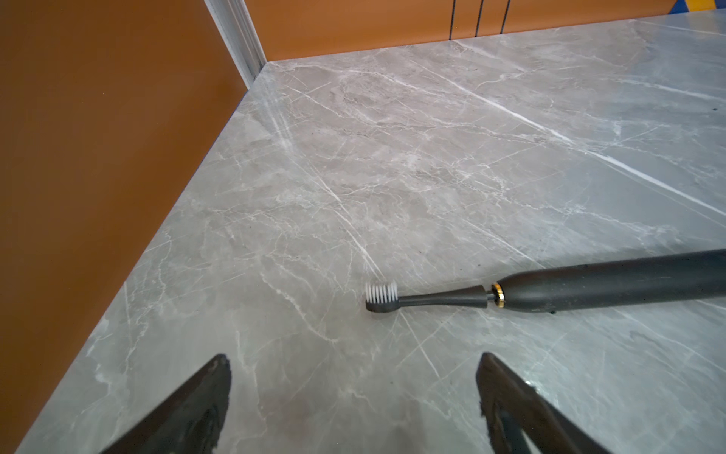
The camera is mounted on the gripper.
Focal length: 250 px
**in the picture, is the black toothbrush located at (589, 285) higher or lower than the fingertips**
In the picture, the black toothbrush located at (589, 285) appears higher than the fingertips.

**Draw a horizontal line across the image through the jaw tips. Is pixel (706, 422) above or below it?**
Pixel (706, 422) appears below the jaw tips in the image.

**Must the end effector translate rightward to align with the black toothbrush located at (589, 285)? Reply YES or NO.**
YES.

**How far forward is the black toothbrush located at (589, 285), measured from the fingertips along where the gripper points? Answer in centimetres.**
The forward distance from the fingertips along the approach axis to the black toothbrush located at (589, 285) is 5.2 centimetres.

